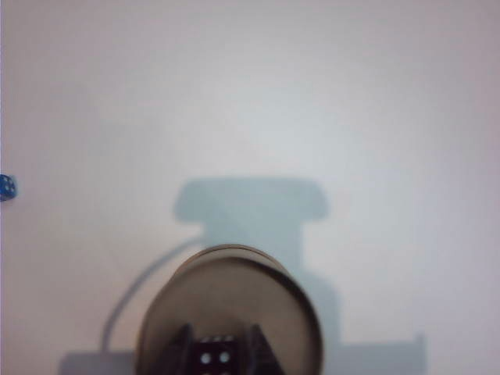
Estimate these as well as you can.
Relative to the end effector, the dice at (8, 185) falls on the left.
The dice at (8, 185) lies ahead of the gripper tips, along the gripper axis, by 10 centimeters.
